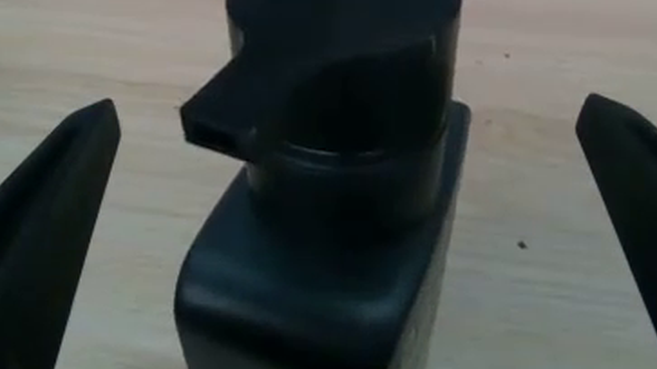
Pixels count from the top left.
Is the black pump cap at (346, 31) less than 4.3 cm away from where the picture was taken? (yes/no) No
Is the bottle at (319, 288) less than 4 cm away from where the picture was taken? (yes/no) No
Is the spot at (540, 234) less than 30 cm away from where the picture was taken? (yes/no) Yes
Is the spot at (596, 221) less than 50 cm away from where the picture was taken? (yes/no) Yes
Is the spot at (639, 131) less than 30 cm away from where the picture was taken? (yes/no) Yes
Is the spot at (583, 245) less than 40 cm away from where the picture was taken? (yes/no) Yes
